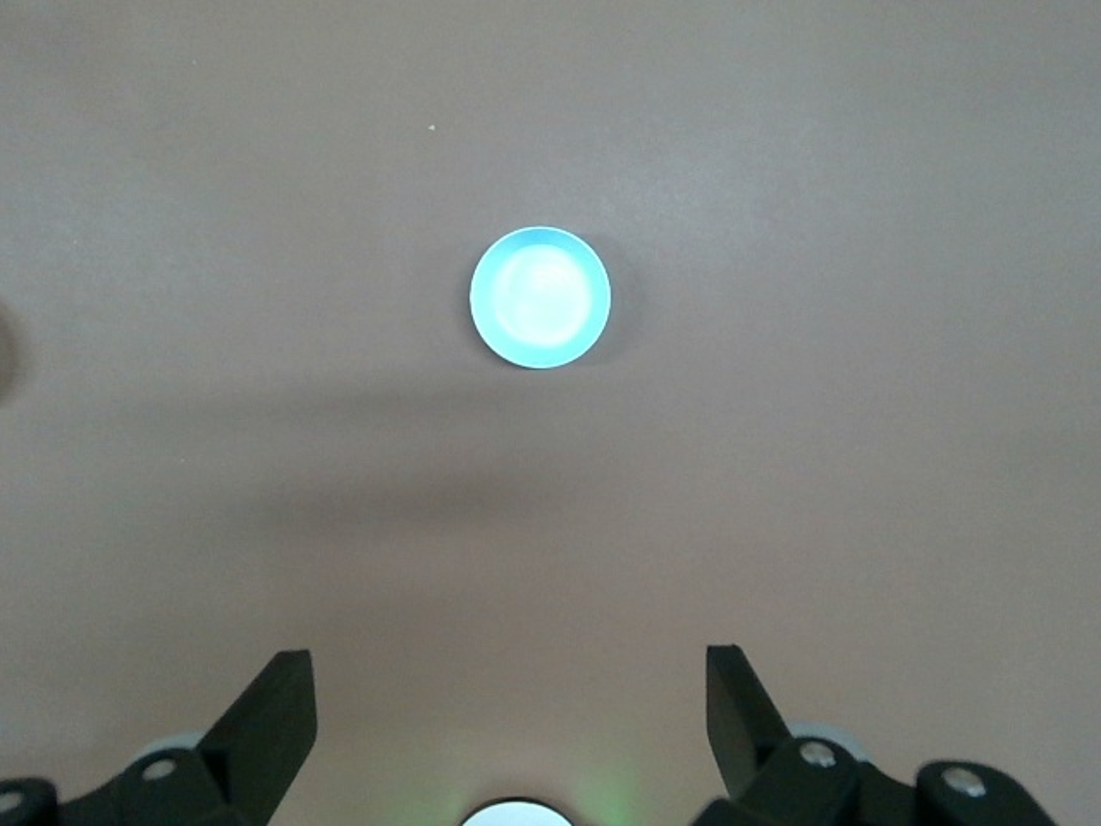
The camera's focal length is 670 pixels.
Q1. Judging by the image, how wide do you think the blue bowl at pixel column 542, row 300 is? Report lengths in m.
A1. It measures about 0.126 m.

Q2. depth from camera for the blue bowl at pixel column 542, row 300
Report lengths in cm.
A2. About 60.4 cm.

